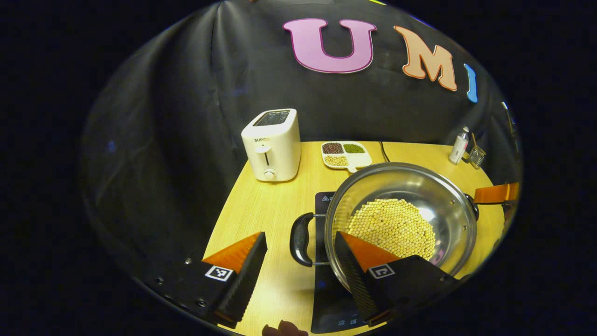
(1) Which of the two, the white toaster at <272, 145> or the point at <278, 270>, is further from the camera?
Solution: The white toaster at <272, 145> is the more distant one.
